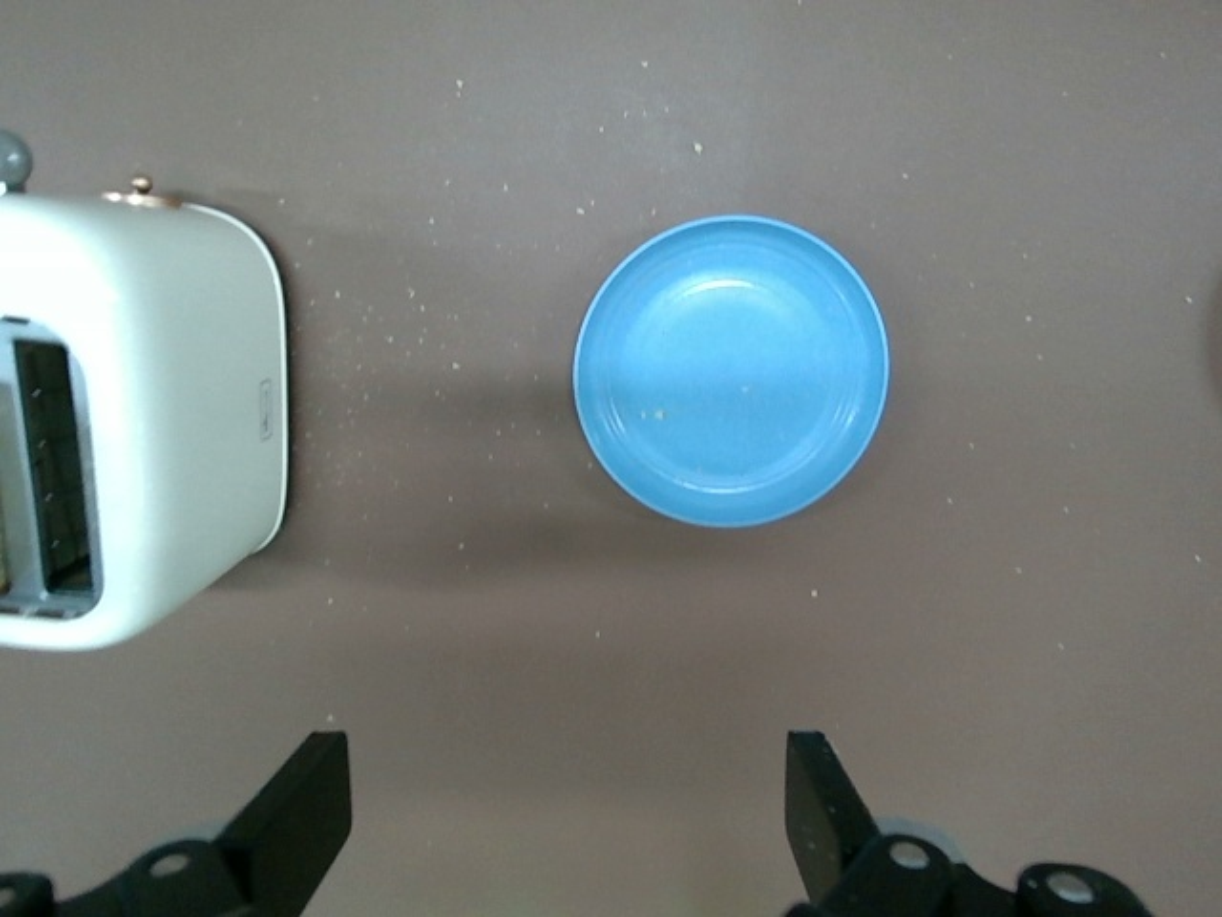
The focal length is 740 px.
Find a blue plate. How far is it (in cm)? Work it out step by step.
Location: (732, 362)
Edge pixels: (575, 371), (886, 371)
Span in pixels = 886 - 575 = 311 px
Real span ~ 19.7 cm
Depth = focal length * real span / span in pixels = 740 * 19.7 / 311 = 46.9 cm
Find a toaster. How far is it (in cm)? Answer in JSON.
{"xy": [142, 297], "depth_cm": 33.9}
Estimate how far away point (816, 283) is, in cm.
46.1
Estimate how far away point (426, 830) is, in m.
0.602
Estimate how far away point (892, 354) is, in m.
0.488
